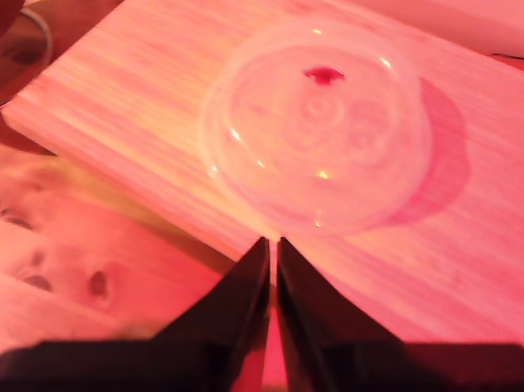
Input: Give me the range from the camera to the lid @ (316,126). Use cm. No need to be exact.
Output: 36
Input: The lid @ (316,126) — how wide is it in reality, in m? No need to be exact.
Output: 0.19
